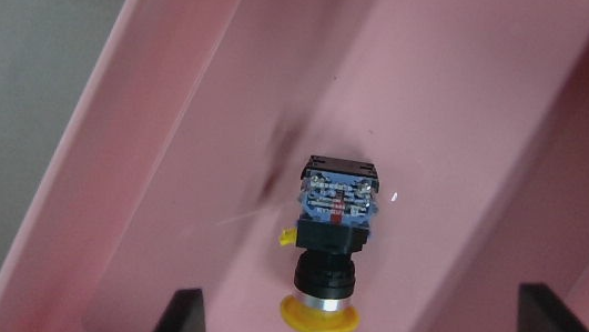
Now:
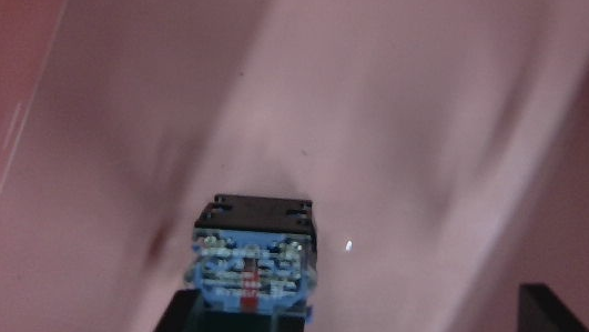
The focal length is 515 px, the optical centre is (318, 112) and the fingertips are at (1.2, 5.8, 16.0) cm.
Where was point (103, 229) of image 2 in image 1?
[235, 172]
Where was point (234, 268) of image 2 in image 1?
[329, 195]
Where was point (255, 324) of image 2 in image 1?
[338, 232]
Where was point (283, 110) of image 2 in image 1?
[360, 103]
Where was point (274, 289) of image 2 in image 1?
[353, 211]
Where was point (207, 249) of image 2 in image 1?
[314, 182]
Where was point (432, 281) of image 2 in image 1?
[448, 224]
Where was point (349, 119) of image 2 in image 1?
[402, 113]
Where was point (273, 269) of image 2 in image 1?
[353, 198]
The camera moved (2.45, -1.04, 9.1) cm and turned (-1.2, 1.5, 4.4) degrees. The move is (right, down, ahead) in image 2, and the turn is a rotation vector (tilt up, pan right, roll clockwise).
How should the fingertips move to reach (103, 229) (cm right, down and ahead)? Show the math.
Same point in image 1: (235, 172)
Lens distortion: small
With the camera's turn undone = (235, 172) rotated by (1.2, -1.5, -4.4) degrees = (226, 168)
Parallax in x = 226 − 103 = 123 px
Pixels from centre = 226 − 318 = -92 px
Depth = (focal length × move right − pixels from centre × move ahead) ÷ parallax = (515 × 2.45 − (-92) × 9.1) ÷ 123 = (1261.75 − (-837.2)) ÷ 123 = 2098.95 ÷ 123 = 17.1 cm
Right of the camera = (x − centre x) × depth ÷ focal length = (103 − 318) × 17.1 ÷ 515 = -7.1 cm
Down from the camera = (y − centre y) × depth ÷ focal length = (229 − 112) × 17.1 ÷ 515 = 3.9 cm
Offset = (right, down, depth) − fingertips = (-7.1, 3.9, 17.1) − (1.2, 5.8, 16.0) = (-8.3, -1.9, 1.1) cm
Between the fingers? no
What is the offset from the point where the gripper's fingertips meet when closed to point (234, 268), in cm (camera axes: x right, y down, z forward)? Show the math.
Same point in image 1: (329, 195)
Lens distortion: small
With the camera's turn undone = (329, 195) rotated by (1.2, -1.5, -4.4) degrees = (321, 183)
Parallax in x = 321 − 234 = 87 px
Pixels from centre = 321 − 318 = 3 px
Depth = (focal length × move right − pixels from centre × move ahead) ÷ parallax = (515 × 2.45 − 3 × 9.1) ÷ 87 = (1261.75 − 27.3) ÷ 87 = 1234.45 ÷ 87 = 14.2 cm
Right of the camera = (x − centre x) × depth ÷ focal length = (234 − 318) × 14.2 ÷ 515 = -2.3 cm
Down from the camera = (y − centre y) × depth ÷ focal length = (268 − 112) × 14.2 ÷ 515 = 4.3 cm
Offset = (right, down, depth) − fingertips = (-2.3, 4.3, 14.2) − (1.2, 5.8, 16.0) = (-3.5, -1.5, -1.8) cm
Between the fingers? no
